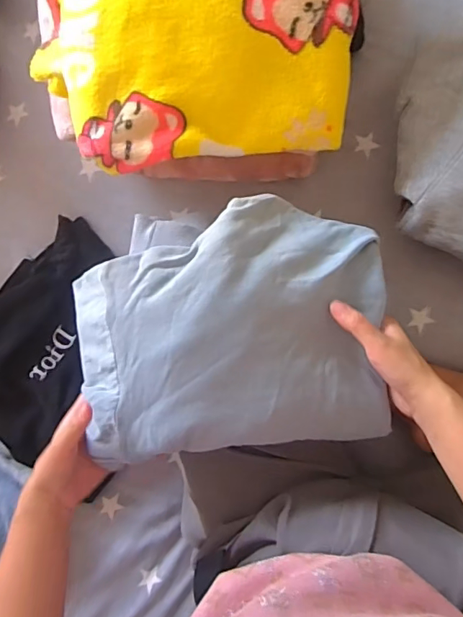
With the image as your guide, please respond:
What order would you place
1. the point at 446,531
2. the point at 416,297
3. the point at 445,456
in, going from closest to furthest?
the point at 445,456, the point at 446,531, the point at 416,297

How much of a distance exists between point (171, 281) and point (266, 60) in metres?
0.22

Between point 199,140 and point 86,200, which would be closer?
point 199,140

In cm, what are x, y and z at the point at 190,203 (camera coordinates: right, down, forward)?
(-5.2, -13.5, 61.3)

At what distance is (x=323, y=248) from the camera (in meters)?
0.44

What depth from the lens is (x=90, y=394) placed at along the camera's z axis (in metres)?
0.47

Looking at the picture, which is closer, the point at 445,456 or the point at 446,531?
the point at 445,456

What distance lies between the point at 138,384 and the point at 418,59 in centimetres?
44.0

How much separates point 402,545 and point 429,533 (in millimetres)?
36

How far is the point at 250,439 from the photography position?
43.4cm

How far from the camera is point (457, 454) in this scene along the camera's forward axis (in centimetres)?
39.2

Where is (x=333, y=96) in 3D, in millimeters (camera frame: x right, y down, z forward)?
(98, -202, 451)

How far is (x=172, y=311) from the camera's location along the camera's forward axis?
420 mm

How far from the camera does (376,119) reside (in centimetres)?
58.8

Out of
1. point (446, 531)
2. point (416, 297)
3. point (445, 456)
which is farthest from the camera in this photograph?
point (416, 297)

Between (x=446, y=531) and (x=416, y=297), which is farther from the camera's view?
(x=416, y=297)

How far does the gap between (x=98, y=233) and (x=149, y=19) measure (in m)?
0.27

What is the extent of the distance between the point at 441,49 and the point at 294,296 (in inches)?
12.15

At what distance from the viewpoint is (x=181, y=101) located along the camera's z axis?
44.4 cm

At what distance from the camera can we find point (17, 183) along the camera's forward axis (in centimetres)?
64.0

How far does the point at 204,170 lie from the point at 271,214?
6.31 inches

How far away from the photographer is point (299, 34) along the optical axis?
432 millimetres

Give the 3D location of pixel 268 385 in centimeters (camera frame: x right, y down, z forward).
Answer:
(3.3, 6.8, 41.8)
